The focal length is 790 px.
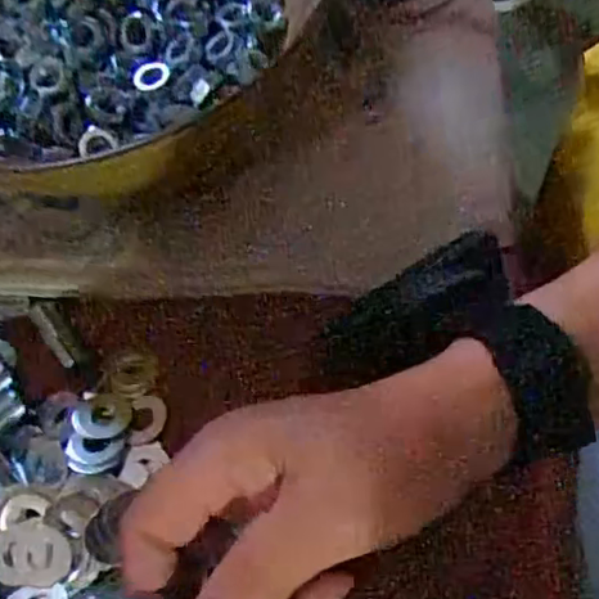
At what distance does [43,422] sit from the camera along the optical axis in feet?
1.050

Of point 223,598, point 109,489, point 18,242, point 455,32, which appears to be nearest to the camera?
point 223,598

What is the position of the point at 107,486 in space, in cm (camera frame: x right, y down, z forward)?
(-7.4, 7.2, 29.9)

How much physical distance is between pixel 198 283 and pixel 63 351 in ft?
0.205

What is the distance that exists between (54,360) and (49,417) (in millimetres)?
24

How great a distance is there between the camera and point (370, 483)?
235 millimetres

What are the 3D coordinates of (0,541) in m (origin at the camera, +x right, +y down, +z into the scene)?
(-0.110, 0.090, 0.286)

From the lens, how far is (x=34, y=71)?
34.5 cm

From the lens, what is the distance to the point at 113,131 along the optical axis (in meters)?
0.338

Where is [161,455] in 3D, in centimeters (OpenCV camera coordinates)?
(-5.4, 6.1, 30.5)

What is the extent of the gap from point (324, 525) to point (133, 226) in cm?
16.2

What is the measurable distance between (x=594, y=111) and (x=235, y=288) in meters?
0.207

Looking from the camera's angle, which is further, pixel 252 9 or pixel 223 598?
pixel 252 9

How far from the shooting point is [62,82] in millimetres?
344

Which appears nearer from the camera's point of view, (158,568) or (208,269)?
(158,568)

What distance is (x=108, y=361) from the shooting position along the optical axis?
327 mm

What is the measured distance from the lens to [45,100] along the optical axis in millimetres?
341

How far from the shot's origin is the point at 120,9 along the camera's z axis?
36.9cm

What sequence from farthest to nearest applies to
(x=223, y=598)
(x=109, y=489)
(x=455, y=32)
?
(x=455, y=32)
(x=109, y=489)
(x=223, y=598)

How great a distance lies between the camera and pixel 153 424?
1.017 ft

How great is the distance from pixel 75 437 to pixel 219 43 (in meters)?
0.176

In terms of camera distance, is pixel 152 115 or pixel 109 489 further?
pixel 152 115

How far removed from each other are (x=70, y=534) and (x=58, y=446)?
0.129ft
